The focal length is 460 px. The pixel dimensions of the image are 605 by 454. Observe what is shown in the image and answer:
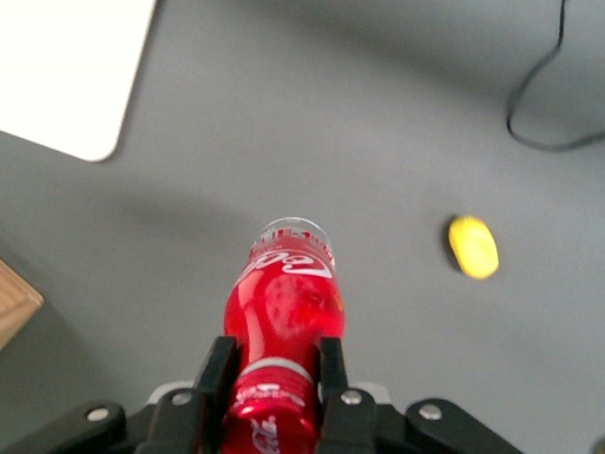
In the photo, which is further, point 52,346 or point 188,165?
point 52,346

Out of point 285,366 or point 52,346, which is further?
point 52,346

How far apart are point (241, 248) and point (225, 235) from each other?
2.7cm

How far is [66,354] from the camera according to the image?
0.650 m

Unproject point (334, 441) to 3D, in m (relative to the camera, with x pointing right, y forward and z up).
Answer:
(0.006, 0.091, -0.042)

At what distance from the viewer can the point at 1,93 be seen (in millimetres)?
573

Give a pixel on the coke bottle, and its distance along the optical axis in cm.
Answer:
(281, 330), 14.1 cm

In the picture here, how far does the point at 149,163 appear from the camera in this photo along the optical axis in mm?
593

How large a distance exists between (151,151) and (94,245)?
0.502ft

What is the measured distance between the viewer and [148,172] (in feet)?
1.955

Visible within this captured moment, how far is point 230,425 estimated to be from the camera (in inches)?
4.45

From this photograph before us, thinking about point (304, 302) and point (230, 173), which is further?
point (230, 173)

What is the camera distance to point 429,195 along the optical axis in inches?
23.73

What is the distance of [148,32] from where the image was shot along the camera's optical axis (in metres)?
0.559

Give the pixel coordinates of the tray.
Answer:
(18, 35)

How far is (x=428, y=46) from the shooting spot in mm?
563

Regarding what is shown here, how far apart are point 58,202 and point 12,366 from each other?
0.254 meters

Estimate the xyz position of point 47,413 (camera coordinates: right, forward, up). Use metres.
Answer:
(-0.372, 0.669, -0.272)

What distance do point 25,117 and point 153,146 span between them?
171mm
